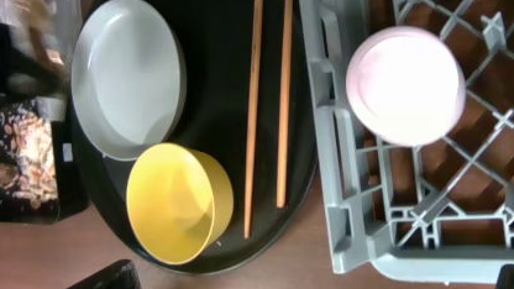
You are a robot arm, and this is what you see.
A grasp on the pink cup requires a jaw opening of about 7 cm.
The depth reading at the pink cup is 21 cm.
